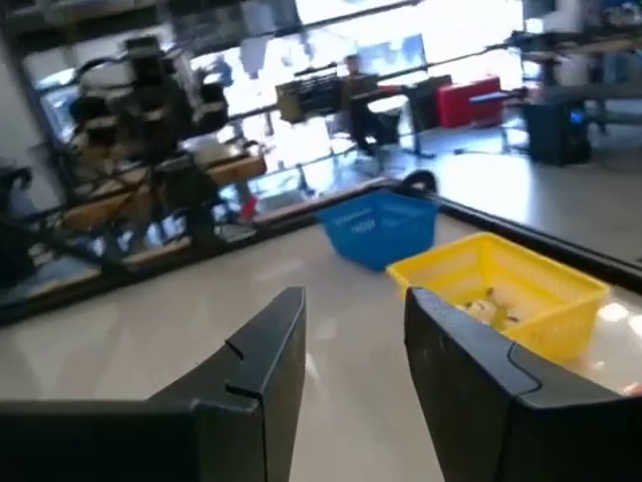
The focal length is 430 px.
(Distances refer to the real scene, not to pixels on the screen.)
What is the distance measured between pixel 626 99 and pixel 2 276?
124.75 inches

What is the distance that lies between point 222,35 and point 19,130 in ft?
4.971

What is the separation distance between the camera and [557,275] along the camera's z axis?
344mm

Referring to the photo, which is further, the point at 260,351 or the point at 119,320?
the point at 119,320

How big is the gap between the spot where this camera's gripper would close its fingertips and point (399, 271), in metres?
0.309

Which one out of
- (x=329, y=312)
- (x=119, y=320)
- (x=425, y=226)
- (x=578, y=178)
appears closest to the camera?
(x=329, y=312)

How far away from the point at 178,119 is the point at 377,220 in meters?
0.317

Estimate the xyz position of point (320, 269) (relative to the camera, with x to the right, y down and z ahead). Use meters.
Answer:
(-0.001, 0.038, 0.580)

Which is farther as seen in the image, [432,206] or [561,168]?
[561,168]

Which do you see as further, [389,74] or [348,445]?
[389,74]

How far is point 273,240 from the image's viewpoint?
0.759 m

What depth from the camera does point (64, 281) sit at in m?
0.758

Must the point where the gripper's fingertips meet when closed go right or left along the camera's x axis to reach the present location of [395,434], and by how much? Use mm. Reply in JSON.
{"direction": "right", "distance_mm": 39}

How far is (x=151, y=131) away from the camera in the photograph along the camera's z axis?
1.849 ft

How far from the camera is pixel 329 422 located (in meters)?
0.316

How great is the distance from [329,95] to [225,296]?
9.925 ft

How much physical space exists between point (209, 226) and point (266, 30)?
2.938m

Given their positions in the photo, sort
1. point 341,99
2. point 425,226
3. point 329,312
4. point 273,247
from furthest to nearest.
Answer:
point 341,99
point 273,247
point 425,226
point 329,312

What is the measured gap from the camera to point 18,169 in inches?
85.89

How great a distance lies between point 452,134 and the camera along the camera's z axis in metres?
3.771

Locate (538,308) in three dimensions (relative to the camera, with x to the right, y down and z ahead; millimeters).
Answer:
(183, 57, 362)

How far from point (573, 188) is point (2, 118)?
11.795ft

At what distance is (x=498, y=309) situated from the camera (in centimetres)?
37.7

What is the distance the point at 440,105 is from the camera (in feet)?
11.859

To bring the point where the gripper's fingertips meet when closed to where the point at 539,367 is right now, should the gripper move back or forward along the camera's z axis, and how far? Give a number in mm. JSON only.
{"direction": "back", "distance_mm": 41}

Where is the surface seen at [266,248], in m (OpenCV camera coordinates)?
(-0.090, 0.012, 0.728)

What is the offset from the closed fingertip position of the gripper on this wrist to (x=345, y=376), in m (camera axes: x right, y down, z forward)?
(0.009, 0.094, 0.251)
